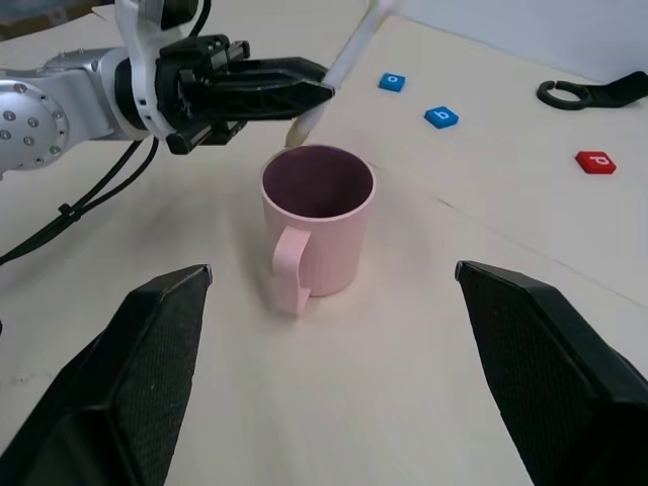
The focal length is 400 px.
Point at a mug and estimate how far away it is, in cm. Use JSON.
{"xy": [318, 189], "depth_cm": 30.4}
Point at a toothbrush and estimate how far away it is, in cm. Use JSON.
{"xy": [340, 71], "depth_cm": 22.3}
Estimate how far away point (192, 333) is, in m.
0.089
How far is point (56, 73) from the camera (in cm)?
23.1
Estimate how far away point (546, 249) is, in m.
0.355
